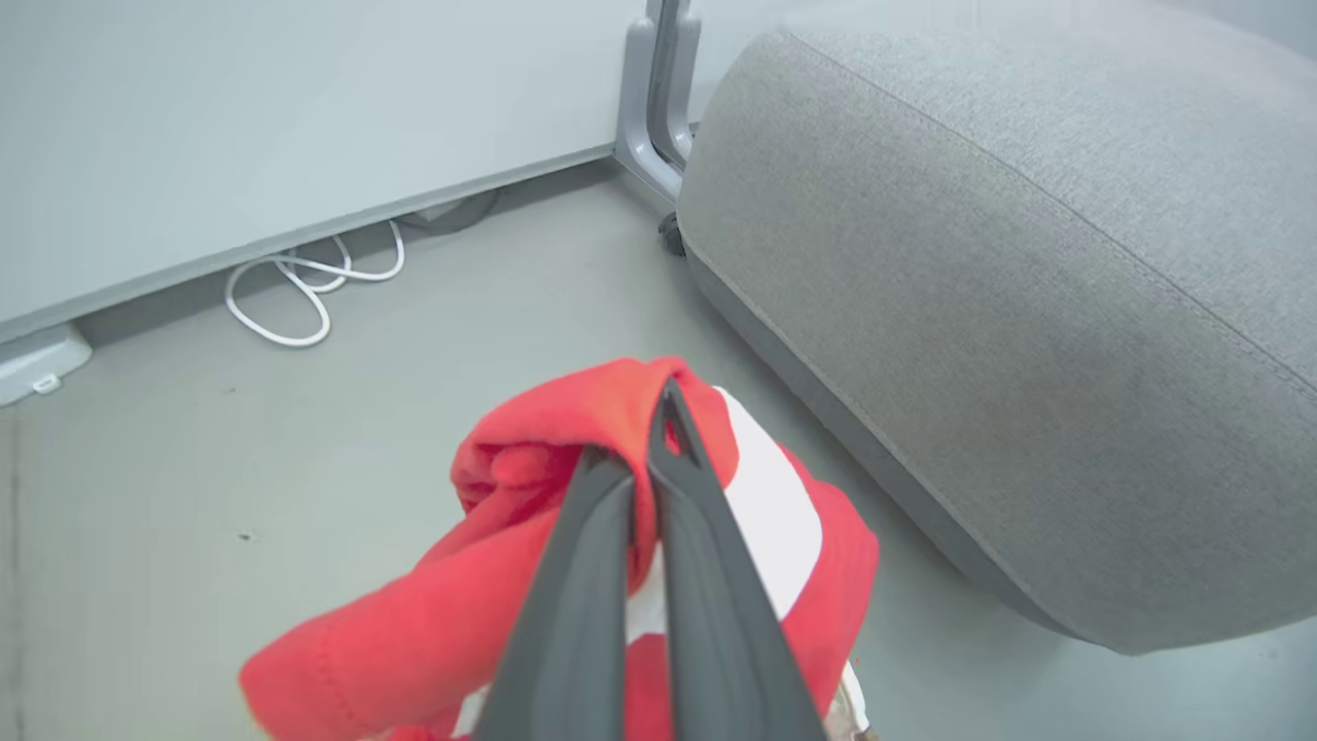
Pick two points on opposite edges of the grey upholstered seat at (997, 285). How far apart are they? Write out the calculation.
Real size: about 43.1 cm
Endpoints: (997, 41), (997, 592)
Size in pixels = 592 - 41 = 551 px
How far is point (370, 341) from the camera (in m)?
0.560
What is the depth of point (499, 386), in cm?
55.0
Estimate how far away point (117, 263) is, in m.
0.449
